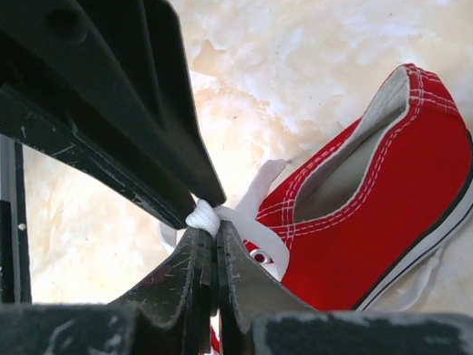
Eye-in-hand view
If I want a cropped picture showing the shoe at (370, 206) without the white shoelace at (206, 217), should I cut from the left or right side?
=> left
With only leftward moves allowed in the camera's view, which of the white shoelace or the shoe should be moved to close the gap between them?
=> the shoe
